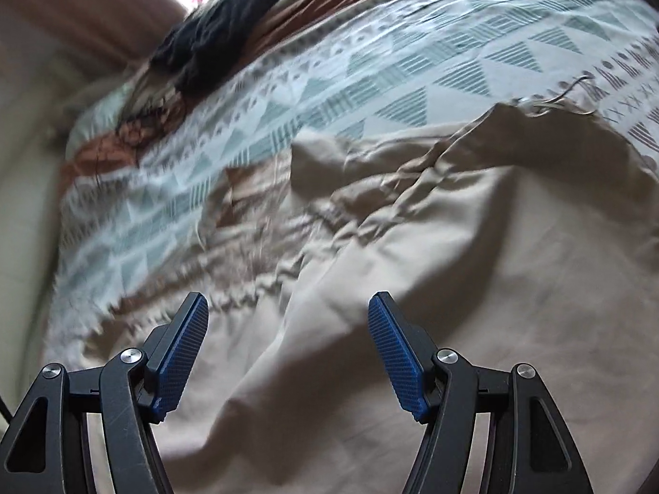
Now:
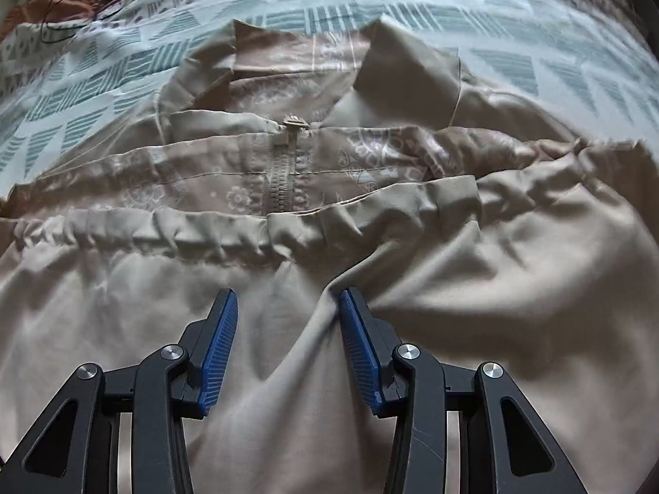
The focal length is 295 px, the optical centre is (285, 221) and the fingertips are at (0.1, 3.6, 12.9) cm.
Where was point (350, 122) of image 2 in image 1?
[287, 211]
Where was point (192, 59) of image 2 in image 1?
[209, 199]
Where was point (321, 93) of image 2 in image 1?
[279, 198]
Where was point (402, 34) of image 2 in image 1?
[306, 143]
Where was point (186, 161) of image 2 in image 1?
[217, 258]
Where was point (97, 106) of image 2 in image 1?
[164, 238]
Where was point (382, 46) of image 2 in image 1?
[296, 158]
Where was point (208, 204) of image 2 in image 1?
[229, 277]
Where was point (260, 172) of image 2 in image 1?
[249, 253]
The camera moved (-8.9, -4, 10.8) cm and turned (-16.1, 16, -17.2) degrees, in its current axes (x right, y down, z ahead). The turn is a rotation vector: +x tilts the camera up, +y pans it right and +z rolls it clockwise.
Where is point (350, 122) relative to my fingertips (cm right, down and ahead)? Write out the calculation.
Match in image 1: (287, 211)
Lens distortion: small
Without the rotation = (287, 211) rotated by (16.1, -16, 17.2) degrees = (218, 112)
Disparity in x = 218 - 350 = -132 px
Pixels from centre = 218 - 285 = -67 px
Depth = (focal length * move right - pixels from centre * move ahead) / disparity = (295 * (-8.9) - (-67) * 10.8) / (-132) = (-2625.5 - (-723.6)) / (-132) = -1901.9 / (-132) = 14.4 cm
Right of the camera ~ 3.4 cm
Down from the camera ~ -5.2 cm
Offset = (right, down, depth) - fingertips = (3.4, -5.2, 14.4) - (0.1, 3.6, 12.9) = (3.3, -8.8, 1.5) cm
Between the fingers? no
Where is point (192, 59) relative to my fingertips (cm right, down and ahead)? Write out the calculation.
Match in image 1: (209, 199)
Lens distortion: too large to triangulate
Depth by eye ~ 17.7 cm
Right of the camera ~ -6.5 cm
Down from the camera ~ -11.4 cm
Offset = (right, down, depth) - fingertips = (-6.5, -11.4, 17.7) - (0.1, 3.6, 12.9) = (-6.6, -15.0, 4.8) cm
Between the fingers? no
